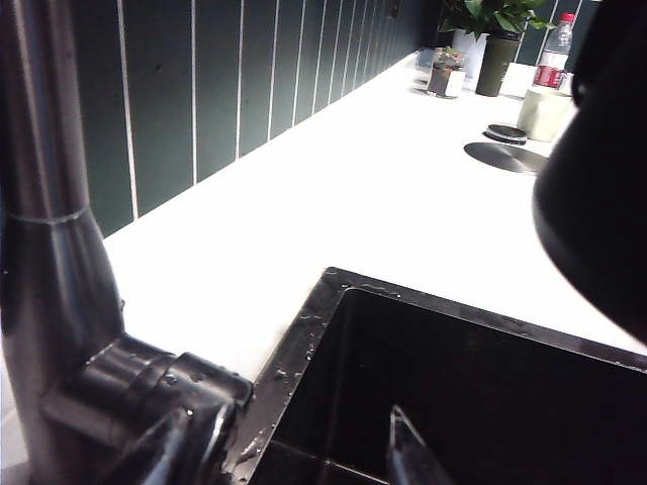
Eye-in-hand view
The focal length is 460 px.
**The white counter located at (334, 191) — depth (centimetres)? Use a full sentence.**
From where the picture was taken, the white counter located at (334, 191) is about 57.1 centimetres away.

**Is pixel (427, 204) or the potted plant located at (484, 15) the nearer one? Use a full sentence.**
Of pixel (427, 204) and the potted plant located at (484, 15), nearest the camera position is pixel (427, 204).

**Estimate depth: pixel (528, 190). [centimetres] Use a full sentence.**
Measured from the camera, pixel (528, 190) is 67.1 centimetres away.

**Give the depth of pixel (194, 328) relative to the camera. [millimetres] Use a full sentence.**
Along the camera's viewing axis, pixel (194, 328) is 320 millimetres out.

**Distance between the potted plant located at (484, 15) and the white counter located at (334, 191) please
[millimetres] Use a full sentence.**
The estimated distance from the white counter located at (334, 191) to the potted plant located at (484, 15) is 969 millimetres.

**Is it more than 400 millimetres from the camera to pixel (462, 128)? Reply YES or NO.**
YES.

